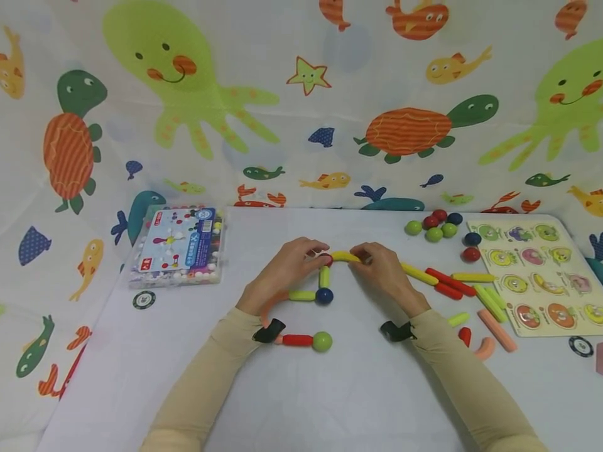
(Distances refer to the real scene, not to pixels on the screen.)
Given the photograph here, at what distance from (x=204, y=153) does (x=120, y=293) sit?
1.124 ft

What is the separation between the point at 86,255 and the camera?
50.2cm

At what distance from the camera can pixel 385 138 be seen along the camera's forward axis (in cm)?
52.8

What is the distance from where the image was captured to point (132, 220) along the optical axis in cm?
65.3

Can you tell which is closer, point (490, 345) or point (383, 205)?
point (490, 345)

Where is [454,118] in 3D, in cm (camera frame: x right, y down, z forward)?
(26.1, -20.2, 48.5)

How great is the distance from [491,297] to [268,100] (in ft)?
1.902

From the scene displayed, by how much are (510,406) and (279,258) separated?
0.401 m

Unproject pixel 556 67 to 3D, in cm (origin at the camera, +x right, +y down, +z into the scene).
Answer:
(36.9, -25.4, 40.5)

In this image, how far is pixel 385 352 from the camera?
0.510 metres

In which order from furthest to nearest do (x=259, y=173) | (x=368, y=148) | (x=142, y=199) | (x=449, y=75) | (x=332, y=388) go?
(x=142, y=199)
(x=259, y=173)
(x=368, y=148)
(x=332, y=388)
(x=449, y=75)

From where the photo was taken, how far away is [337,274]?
61.3 cm

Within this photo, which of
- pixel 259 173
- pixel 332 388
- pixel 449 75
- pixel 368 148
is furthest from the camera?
pixel 259 173

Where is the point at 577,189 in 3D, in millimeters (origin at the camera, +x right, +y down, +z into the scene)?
(620, -91, 625)

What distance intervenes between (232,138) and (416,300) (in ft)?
1.476

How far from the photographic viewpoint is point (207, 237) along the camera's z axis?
0.619 meters

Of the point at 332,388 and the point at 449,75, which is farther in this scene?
the point at 332,388

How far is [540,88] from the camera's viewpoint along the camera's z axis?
1.425ft

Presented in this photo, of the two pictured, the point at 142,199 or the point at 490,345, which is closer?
the point at 490,345

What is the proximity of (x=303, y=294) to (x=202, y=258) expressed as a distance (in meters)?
0.214

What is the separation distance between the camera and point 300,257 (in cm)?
50.1

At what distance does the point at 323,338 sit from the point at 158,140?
495 millimetres

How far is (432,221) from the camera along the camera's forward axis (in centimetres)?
67.2
